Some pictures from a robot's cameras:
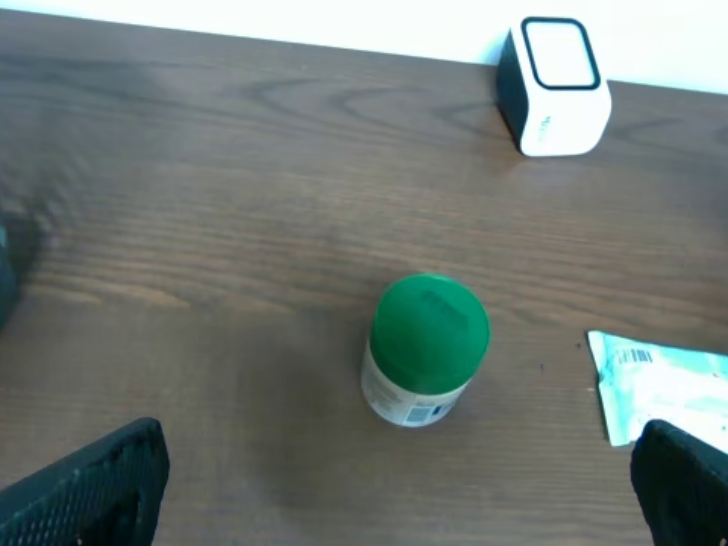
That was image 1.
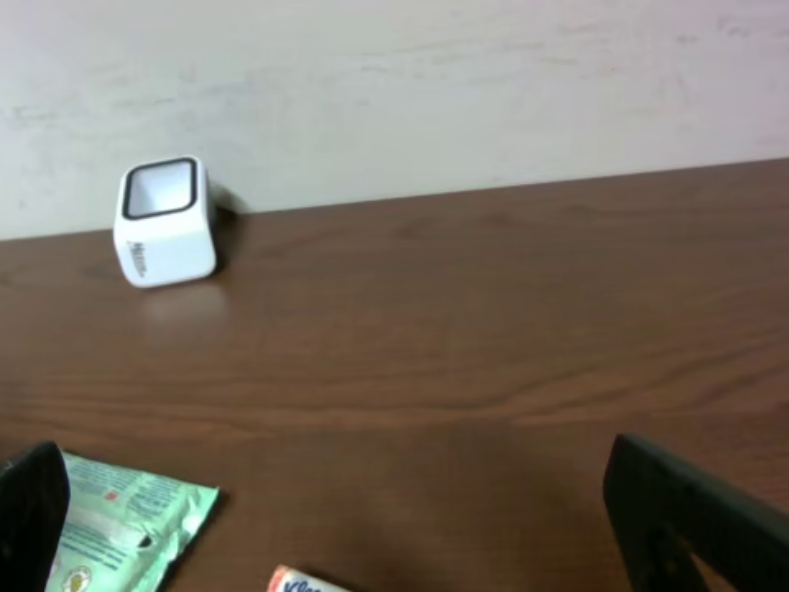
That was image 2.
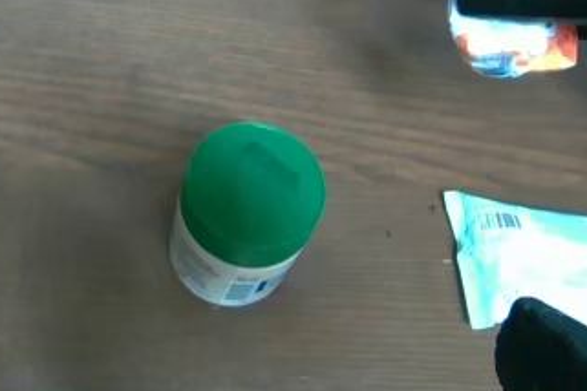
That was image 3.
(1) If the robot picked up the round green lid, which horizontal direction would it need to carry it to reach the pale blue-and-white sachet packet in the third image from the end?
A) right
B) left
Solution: A
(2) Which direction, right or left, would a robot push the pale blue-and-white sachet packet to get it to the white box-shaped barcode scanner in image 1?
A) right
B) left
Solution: B
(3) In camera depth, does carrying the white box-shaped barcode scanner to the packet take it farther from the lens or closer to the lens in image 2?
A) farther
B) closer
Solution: B
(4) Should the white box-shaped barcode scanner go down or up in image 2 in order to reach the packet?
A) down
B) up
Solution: A
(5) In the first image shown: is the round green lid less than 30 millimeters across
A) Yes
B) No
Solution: B
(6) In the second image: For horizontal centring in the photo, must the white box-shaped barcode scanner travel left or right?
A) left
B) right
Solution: B
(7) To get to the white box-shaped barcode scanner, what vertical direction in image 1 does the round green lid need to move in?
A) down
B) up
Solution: B
